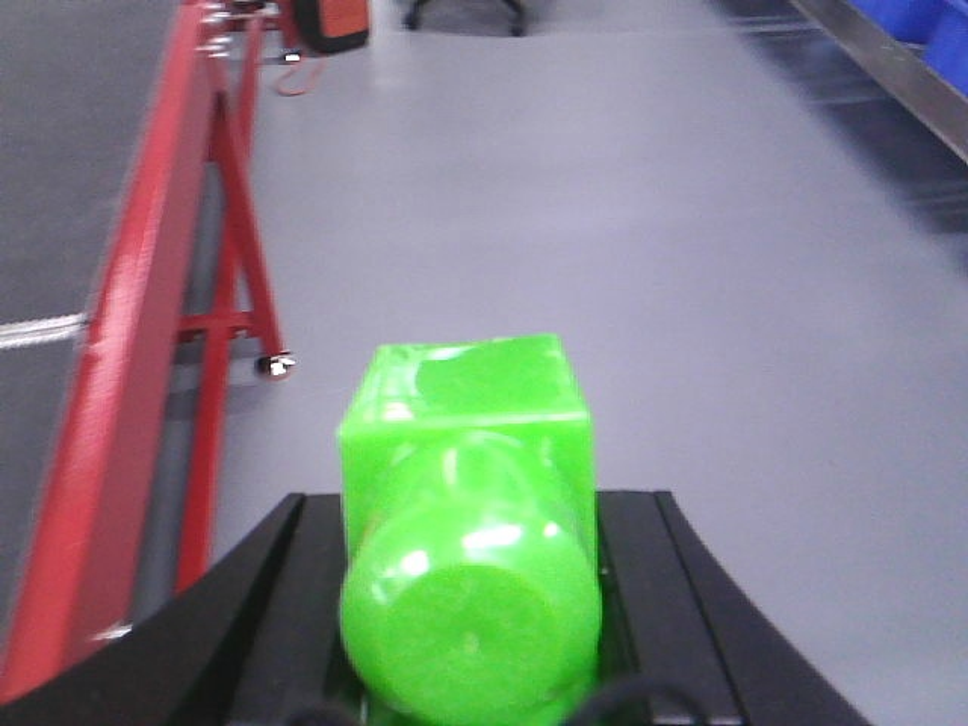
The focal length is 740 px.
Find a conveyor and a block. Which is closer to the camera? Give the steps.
Conveyor: at (61, 152), depth ≈ 76.3 cm
Block: at (466, 439), depth ≈ 9.8 cm
Depths: 9.8 < 76.3
Answer: block
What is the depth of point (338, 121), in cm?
235.5
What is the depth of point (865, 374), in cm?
158.8
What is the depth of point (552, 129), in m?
2.29
